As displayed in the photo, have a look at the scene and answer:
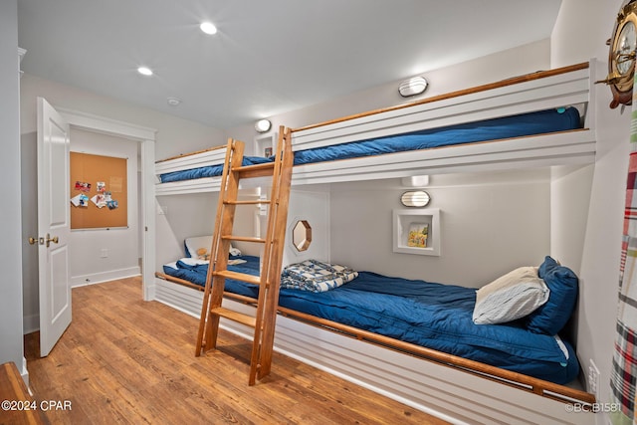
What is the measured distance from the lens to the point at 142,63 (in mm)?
2443

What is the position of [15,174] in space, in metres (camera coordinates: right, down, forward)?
(-1.93, -0.24, 1.75)

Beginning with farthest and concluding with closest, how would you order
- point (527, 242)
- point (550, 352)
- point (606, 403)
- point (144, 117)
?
point (144, 117) → point (527, 242) → point (550, 352) → point (606, 403)

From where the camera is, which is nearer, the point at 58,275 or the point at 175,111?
the point at 58,275

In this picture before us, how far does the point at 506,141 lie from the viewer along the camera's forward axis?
133cm

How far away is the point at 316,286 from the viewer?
2.22 metres

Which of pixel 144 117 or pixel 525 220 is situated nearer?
pixel 525 220

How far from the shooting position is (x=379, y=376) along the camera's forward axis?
5.65 feet

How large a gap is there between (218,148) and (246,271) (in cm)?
133

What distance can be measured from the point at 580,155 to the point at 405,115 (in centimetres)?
82

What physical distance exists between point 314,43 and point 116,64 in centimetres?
180

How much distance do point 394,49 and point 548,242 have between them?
200 cm

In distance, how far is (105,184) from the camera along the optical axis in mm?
4488

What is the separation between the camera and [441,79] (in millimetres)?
2596

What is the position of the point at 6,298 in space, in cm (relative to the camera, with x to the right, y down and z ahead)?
(-192, 53, 169)

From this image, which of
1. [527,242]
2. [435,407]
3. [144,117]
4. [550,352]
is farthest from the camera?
[144,117]

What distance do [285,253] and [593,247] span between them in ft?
6.73

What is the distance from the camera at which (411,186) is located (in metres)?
2.79

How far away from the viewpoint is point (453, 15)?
1.87m

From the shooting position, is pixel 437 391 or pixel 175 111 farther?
pixel 175 111

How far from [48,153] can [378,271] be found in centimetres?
319

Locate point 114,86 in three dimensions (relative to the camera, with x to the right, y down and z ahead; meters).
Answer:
(-2.15, -1.33, 2.88)

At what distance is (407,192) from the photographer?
2.83m
